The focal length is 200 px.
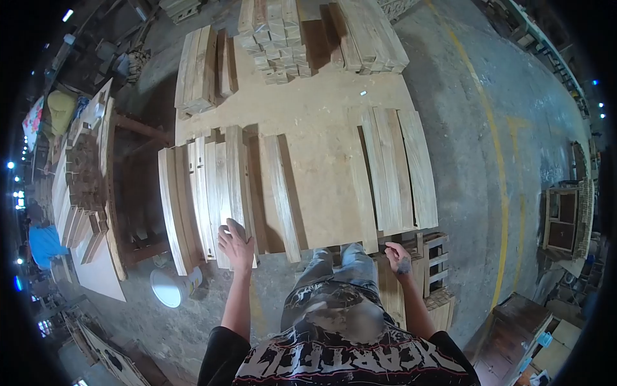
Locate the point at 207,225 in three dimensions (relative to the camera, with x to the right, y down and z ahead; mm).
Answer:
(-357, 113, 630)

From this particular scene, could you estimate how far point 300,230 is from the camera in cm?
69.2

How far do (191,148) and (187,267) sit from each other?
425mm

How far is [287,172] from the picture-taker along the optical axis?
27.94 inches

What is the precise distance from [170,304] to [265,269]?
0.827 meters

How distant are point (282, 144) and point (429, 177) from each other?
1.824ft

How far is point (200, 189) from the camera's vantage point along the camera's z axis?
63.3 cm

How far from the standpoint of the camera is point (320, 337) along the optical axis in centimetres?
26.0

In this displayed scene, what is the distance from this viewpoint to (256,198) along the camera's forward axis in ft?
2.334

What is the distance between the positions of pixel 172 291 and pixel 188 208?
2.970 feet

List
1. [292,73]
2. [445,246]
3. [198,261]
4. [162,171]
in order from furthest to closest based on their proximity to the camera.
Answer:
[445,246]
[292,73]
[198,261]
[162,171]

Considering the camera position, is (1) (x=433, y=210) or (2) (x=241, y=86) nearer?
(1) (x=433, y=210)

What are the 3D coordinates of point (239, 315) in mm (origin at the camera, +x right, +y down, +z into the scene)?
(-179, 312, 418)

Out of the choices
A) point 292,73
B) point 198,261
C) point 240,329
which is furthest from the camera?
point 292,73

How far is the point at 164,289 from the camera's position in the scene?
101.9 centimetres

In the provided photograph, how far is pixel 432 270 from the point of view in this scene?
1.375 meters

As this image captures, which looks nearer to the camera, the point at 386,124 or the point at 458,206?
the point at 386,124

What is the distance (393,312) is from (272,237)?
1080 millimetres

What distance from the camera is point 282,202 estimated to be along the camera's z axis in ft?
2.178

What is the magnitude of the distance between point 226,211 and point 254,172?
174 millimetres

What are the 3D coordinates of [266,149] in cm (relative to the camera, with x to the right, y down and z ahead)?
(-14.6, -15.1, 67.7)

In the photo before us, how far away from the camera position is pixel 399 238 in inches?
51.36

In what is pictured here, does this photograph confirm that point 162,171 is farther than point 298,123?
No
